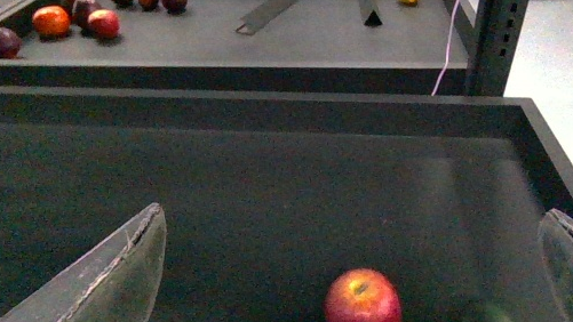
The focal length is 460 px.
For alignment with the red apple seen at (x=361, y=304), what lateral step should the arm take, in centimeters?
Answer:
My estimate is 3.9 cm to the right.
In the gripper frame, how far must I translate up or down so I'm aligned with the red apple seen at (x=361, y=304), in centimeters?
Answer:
Move 32.1 cm down.
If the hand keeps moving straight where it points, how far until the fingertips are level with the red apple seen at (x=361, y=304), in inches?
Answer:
About 9.1 in, forward only.
